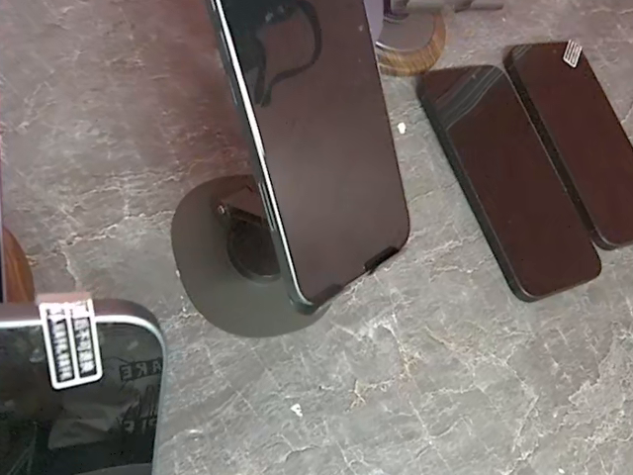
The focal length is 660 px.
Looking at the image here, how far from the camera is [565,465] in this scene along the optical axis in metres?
0.346

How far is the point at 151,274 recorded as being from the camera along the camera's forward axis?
11.98 inches

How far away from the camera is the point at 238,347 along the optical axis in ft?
1.002

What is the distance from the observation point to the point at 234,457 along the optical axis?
282 millimetres

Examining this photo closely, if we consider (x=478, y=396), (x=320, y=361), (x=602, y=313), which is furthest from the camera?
(x=602, y=313)

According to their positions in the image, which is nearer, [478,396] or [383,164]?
[383,164]

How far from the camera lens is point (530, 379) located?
362 millimetres

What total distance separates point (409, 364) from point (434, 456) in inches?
1.70

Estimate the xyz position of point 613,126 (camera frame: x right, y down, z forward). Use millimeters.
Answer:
(208, -72, 477)

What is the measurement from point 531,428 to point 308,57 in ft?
0.706

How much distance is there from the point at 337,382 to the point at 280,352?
0.031 m

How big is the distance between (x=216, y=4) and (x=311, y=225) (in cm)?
8.3

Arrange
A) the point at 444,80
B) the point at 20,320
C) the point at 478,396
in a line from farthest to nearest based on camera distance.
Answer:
the point at 444,80 → the point at 478,396 → the point at 20,320

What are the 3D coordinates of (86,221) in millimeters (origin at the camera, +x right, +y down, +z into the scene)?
(-105, -6, 303)

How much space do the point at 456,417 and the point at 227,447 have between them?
0.390ft

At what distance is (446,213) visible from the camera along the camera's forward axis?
15.48 inches

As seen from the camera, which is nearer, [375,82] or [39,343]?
[39,343]

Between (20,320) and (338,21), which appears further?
(338,21)

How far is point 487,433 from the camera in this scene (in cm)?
33.7

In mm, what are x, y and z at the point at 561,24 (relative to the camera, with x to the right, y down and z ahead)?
(187, -152, 524)

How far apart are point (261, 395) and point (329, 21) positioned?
152 millimetres

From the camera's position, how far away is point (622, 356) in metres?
0.397

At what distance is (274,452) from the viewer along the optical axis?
0.949ft
